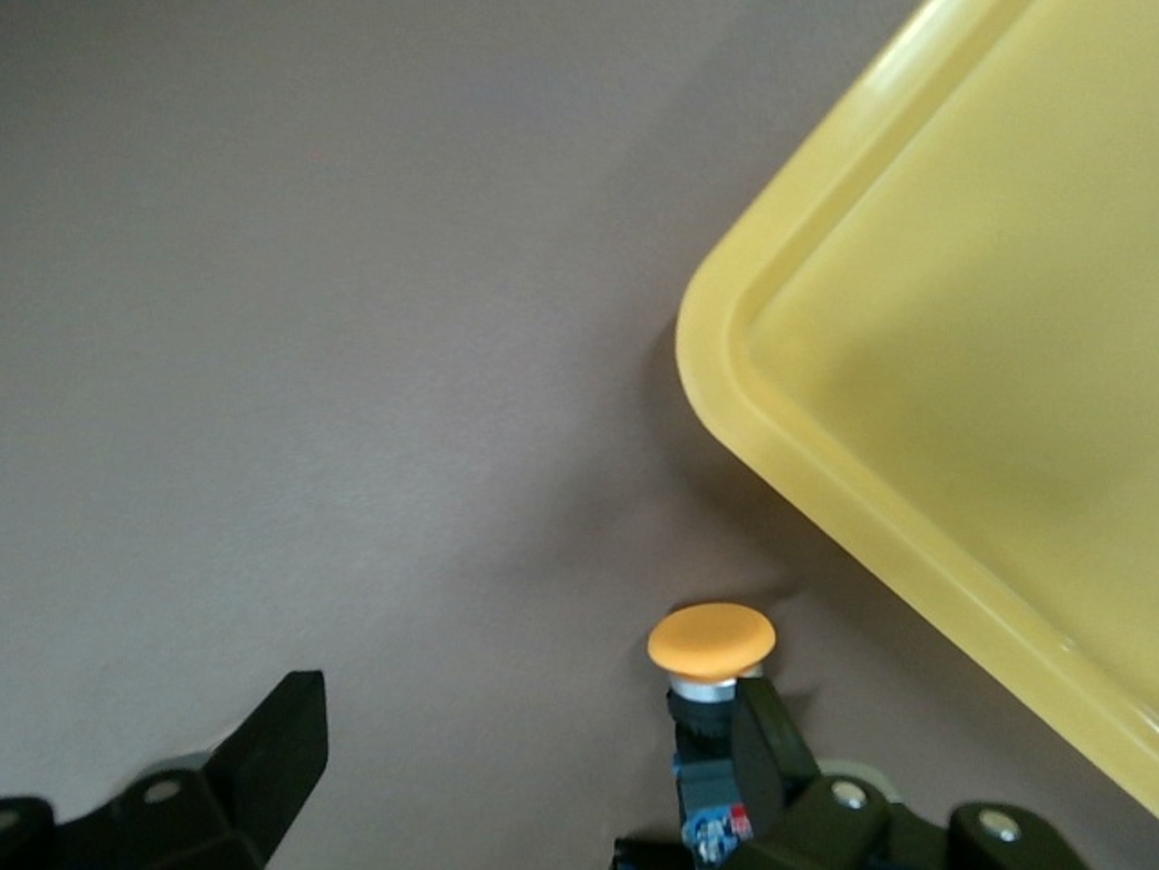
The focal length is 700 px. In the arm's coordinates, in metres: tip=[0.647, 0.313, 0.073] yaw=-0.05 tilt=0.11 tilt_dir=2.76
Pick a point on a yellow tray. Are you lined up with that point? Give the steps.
Yellow tray: pixel (940, 363)
Where the gripper would land: (574, 594)
Error right in the picture ≈ 0.117 m
Error up in the picture ≈ 0.077 m
Picture right, in the arm's axes = (cos(yaw), sin(yaw)) = (cos(-0.05), sin(-0.05)) = (0.999, -0.050)
Picture up, in the arm's axes = (-sin(yaw), cos(yaw)) = (0.050, 0.999)
Move = error right * picture right + error up * picture up = 0.117 * (0.999, -0.050) + 0.077 * (0.050, 0.999) = (0.121, 0.071) m
Goal = tip + move = (0.647, 0.313) + (0.121, 0.071) = (0.768, 0.384) m
Distance to move = sqrt(0.121^2 + 0.071^2) = 0.140 m
Lined up (within 0.02 m)? 0.140 >= 0.02, so no
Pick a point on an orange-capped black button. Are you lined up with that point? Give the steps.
Orange-capped black button: pixel (714, 698)
Where the gripper would land: (574, 594)
Error right in the picture ≈ 0.046 m
Error up in the picture ≈ -0.025 m
Picture right, in the arm's axes = (cos(yaw), sin(yaw)) = (cos(-0.05), sin(-0.05)) = (0.999, -0.050)
Picture up, in the arm's axes = (-sin(yaw), cos(yaw)) = (0.050, 0.999)
Move = error right * picture right + error up * picture up = 0.046 * (0.999, -0.050) + (-0.025) * (0.050, 0.999) = (0.045, -0.027) m
Goal = tip + move = (0.647, 0.313) + (0.045, -0.027) = (0.692, 0.286) m
Distance to move = sqrt(0.045^2 + (-0.027)^2) = 0.052 m
Lined up (within 0.02 m)? 0.052 >= 0.02, so no
